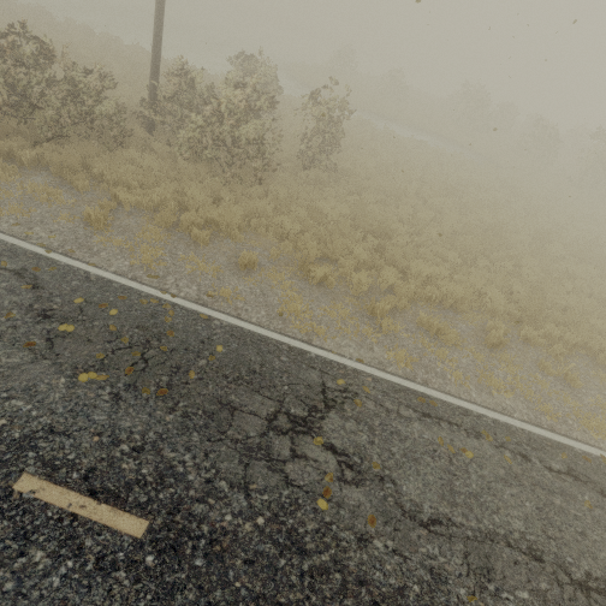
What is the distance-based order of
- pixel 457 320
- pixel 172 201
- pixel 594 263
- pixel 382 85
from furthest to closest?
1. pixel 382 85
2. pixel 594 263
3. pixel 172 201
4. pixel 457 320

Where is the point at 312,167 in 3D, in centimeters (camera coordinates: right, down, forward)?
(33, -476, 1343)

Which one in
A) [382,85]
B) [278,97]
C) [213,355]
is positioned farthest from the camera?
[382,85]

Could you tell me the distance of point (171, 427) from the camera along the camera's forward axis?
520cm

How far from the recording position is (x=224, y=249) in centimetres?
919

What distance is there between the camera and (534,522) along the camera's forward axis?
539 cm

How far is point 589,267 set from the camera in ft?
45.9

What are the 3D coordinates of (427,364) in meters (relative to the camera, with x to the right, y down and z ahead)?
(2.53, 1.24, 7.75)

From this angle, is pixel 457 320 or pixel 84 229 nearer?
pixel 84 229

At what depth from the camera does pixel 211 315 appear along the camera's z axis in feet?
23.5

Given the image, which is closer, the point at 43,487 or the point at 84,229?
the point at 43,487

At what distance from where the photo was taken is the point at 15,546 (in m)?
3.88

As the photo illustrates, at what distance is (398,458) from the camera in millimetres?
5676

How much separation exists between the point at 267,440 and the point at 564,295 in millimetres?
10486

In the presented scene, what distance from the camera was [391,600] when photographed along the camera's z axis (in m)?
4.26

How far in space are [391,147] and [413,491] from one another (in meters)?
17.9

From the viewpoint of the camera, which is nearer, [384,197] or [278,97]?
[384,197]

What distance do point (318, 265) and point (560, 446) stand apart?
5881 millimetres

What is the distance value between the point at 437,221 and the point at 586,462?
904cm

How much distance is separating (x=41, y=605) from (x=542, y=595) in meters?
5.46

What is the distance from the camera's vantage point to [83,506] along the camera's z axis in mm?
4266

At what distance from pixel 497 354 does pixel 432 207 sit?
303 inches

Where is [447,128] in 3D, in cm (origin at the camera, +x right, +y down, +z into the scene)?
(1048, -1265, 2735)
